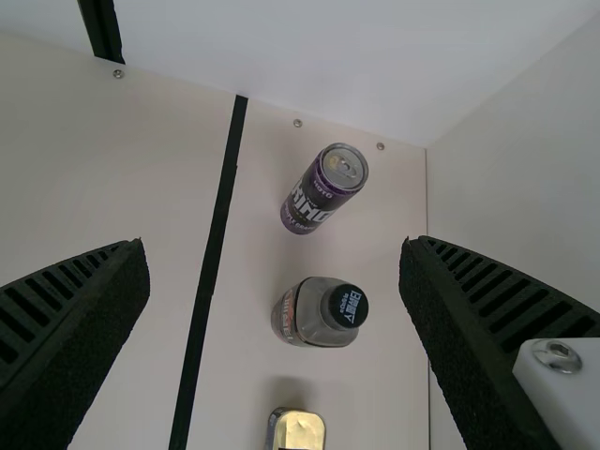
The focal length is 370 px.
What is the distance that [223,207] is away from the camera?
1.586ft

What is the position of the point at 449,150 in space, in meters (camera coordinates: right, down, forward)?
(0.228, -0.114, 0.563)

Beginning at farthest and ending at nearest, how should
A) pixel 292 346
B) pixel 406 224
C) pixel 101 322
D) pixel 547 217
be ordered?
pixel 406 224 → pixel 292 346 → pixel 547 217 → pixel 101 322

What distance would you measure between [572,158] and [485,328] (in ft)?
1.27

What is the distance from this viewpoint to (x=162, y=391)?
0.40 meters

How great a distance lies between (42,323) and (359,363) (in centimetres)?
45.1

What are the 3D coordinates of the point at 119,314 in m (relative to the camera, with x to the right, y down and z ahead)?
(-0.044, 0.022, 0.088)

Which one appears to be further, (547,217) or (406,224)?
(406,224)

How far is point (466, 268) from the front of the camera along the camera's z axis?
93 mm

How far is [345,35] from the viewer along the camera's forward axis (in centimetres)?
43.2

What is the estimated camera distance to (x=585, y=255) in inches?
13.25

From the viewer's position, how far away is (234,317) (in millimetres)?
444

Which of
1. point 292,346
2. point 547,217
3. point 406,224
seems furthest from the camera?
point 406,224

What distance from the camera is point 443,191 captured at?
556mm

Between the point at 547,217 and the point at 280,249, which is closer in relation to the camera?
the point at 547,217

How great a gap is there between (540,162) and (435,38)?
18.4 centimetres

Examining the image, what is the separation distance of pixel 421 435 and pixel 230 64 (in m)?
0.55

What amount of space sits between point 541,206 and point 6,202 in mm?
589

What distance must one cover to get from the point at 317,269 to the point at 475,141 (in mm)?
284

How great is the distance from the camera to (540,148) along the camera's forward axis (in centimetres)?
40.5

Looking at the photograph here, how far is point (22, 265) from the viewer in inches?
15.54

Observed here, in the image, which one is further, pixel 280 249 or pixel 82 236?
pixel 280 249

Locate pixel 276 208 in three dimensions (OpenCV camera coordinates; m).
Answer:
(-0.034, -0.022, 0.506)
